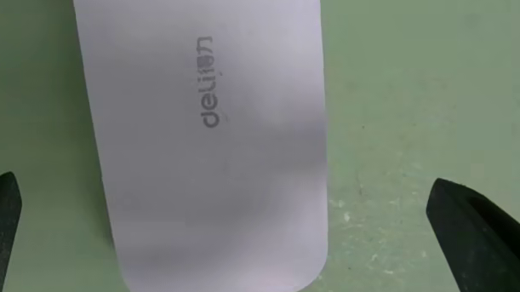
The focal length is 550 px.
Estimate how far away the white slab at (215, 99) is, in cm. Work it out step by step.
True size ≈ 6.0 cm
Opposite edges: (90, 109), (324, 92)
Size in the image = √((324 − 90)² + (109 − 92)²) = 235 px
Depth = focal length × true size / size in the image = 550 × 6.0 / 235 = 14.0 cm
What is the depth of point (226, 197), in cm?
14.8
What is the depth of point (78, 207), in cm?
17.8
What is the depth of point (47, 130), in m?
0.171
